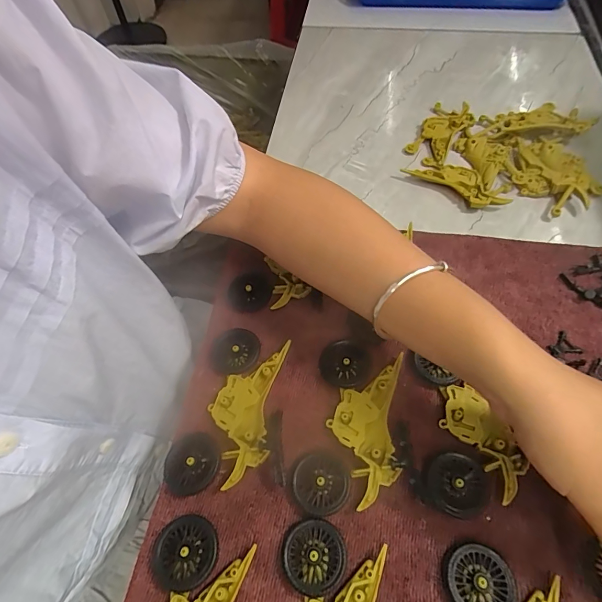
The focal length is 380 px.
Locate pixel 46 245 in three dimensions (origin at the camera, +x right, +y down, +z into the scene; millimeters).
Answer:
(-127, -27, 188)

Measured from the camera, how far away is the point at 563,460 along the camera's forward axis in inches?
6.69

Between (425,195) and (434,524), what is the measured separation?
0.293 m

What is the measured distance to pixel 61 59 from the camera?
168 millimetres

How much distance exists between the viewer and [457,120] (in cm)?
42.1

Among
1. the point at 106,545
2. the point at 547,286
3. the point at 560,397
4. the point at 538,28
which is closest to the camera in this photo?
the point at 560,397

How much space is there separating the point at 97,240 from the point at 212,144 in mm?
85

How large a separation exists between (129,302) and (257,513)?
6.40 inches

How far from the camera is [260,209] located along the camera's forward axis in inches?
9.98

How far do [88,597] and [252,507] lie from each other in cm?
16.9

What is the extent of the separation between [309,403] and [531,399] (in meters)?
0.146

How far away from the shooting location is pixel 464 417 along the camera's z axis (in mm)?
258

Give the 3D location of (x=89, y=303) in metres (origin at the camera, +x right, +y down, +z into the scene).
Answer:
(-0.117, 0.002, 0.210)

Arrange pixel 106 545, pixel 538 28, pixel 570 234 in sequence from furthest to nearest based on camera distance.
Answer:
pixel 538 28
pixel 570 234
pixel 106 545

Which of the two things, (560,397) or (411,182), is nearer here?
(560,397)

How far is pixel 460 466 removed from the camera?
0.794 feet

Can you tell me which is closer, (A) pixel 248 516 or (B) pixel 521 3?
(A) pixel 248 516

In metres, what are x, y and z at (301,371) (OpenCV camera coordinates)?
(0.001, 0.054, 0.288)

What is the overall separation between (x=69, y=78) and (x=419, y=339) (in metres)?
0.217

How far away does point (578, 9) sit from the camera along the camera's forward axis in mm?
539

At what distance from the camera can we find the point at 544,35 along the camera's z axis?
52.1 centimetres

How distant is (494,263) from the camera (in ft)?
1.073
